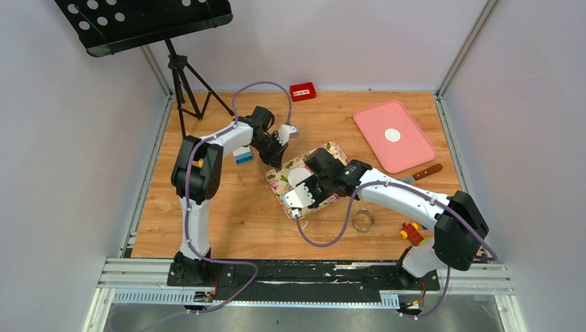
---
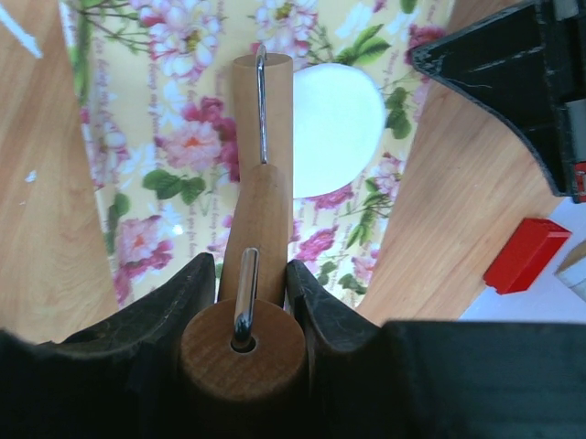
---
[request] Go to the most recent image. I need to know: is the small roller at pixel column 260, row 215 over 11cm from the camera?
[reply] Yep
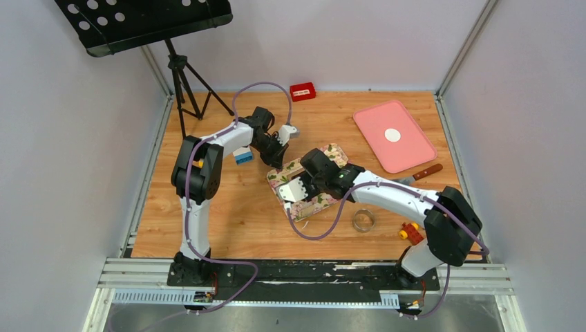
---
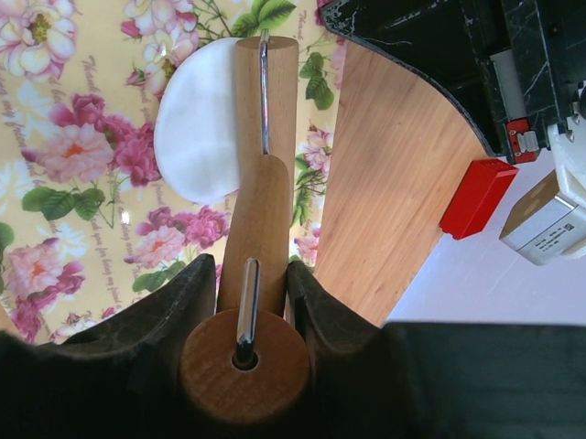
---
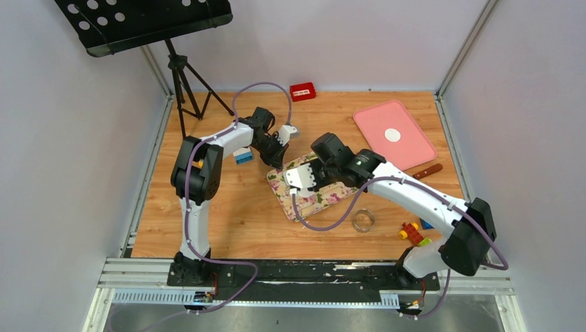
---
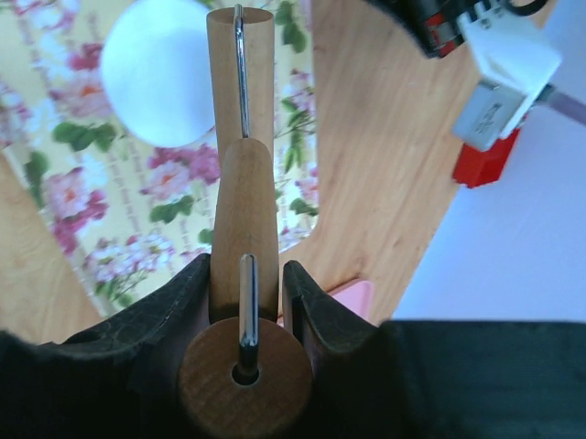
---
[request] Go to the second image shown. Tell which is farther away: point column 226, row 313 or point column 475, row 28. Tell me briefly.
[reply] Point column 475, row 28, by depth.
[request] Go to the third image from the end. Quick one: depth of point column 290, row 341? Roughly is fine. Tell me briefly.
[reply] Somewhere near 8cm.
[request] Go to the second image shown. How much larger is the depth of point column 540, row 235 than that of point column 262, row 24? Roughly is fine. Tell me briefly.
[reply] About 29cm.
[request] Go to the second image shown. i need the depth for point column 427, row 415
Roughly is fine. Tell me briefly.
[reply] Roughly 3cm from the viewpoint.
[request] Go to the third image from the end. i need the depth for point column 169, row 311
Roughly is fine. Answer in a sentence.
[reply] The camera is 9cm from point column 169, row 311.
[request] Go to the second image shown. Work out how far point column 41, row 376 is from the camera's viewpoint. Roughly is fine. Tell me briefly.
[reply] 4cm from the camera.
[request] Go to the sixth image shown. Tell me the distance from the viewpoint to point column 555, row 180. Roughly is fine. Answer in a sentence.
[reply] The camera is 51cm from point column 555, row 180.
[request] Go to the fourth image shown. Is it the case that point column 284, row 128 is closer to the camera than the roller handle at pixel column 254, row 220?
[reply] Nope
